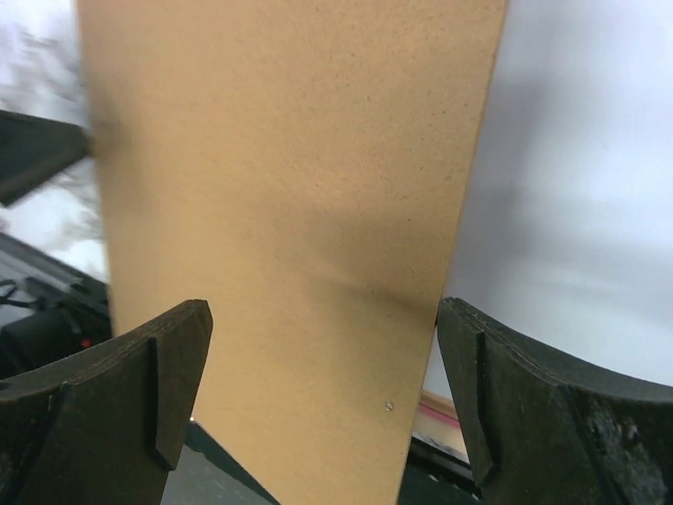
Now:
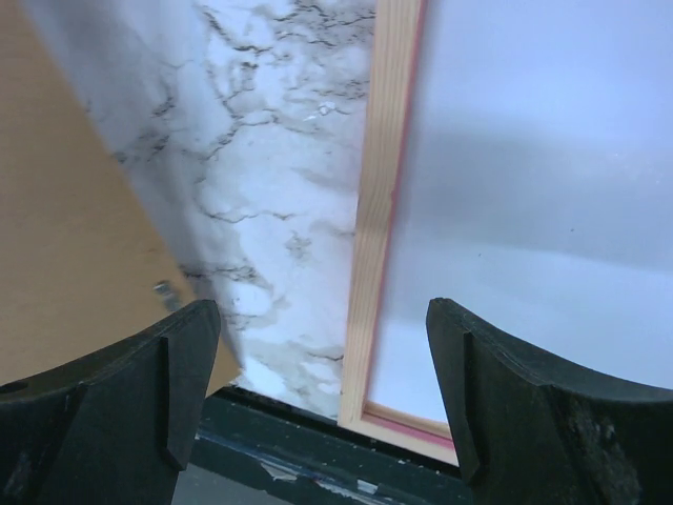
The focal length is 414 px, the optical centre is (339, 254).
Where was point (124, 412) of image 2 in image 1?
on the gripper
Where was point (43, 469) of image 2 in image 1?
on the gripper
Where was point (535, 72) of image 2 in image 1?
out of view
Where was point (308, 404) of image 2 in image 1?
hidden
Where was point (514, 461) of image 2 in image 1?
on the gripper
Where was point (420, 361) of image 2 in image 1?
hidden
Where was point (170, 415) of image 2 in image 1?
on the gripper
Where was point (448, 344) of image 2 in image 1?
on the gripper
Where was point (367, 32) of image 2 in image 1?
out of view
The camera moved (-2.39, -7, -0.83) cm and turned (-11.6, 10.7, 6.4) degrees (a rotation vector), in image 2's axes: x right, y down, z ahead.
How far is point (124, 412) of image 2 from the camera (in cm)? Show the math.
Match in image 1: it moves with the camera, so can't triangulate
Depth ≈ 8.3 cm
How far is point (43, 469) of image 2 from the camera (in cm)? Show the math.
Match in image 1: it moves with the camera, so can't triangulate
Depth ≈ 6.1 cm
